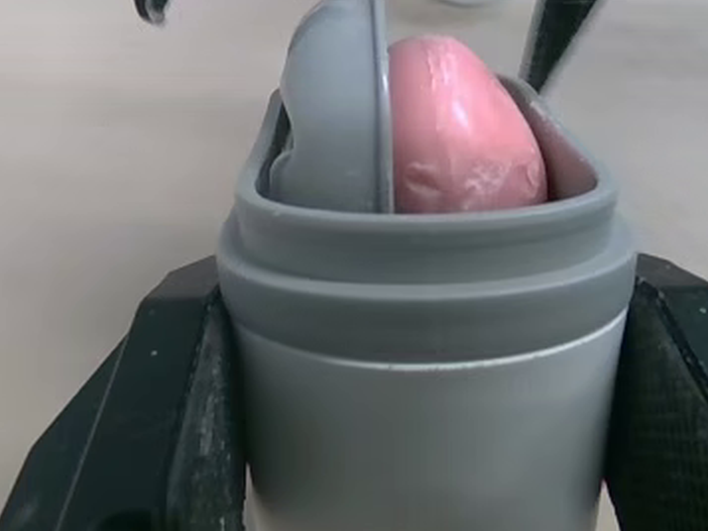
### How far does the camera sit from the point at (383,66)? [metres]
About 0.076 m.

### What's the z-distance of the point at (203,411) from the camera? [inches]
About 2.6 in.

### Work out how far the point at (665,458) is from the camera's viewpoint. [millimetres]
About 69 mm.

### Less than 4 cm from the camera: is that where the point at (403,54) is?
No.

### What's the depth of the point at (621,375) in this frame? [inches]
About 3.1 in.

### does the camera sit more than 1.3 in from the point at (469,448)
Yes.

